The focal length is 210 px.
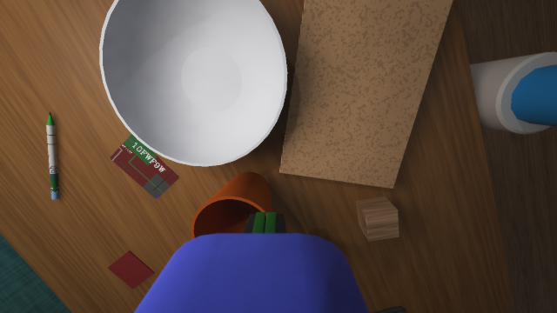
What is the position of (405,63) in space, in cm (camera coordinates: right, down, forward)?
(14.0, -10.2, 23.3)

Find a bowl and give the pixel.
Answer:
(194, 76)

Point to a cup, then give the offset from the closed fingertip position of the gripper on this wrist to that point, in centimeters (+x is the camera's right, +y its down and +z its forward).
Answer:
[232,209], offset (-5.5, 2.7, 14.0)

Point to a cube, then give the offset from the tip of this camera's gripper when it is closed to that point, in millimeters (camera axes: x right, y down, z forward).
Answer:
[378, 218], offset (134, 31, 113)

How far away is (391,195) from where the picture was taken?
30.0 centimetres

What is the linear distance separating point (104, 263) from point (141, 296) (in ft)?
0.279

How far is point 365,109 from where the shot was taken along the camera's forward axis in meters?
0.248

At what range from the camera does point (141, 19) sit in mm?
219

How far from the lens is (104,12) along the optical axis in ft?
0.816

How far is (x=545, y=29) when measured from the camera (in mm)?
921

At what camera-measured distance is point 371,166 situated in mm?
268

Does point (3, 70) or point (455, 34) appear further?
point (3, 70)

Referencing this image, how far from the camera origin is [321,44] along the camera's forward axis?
0.758 feet

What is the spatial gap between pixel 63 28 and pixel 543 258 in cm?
220.4

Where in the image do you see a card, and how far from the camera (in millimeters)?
(144,167), 301 millimeters

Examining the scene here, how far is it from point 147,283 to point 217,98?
341 mm

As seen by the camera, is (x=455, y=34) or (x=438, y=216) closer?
(x=455, y=34)

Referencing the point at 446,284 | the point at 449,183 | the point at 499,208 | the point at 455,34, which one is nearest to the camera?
the point at 455,34

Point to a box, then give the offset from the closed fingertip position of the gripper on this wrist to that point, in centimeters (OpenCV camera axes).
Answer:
(359, 87), offset (10.1, -12.6, 8.9)

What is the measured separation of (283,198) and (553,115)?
29.8 centimetres

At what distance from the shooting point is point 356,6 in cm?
22.0

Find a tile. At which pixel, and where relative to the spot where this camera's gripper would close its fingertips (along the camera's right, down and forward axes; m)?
(130,269), offset (-0.238, 0.143, 0.200)

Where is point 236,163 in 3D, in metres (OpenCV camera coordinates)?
(-0.059, 0.009, 0.295)
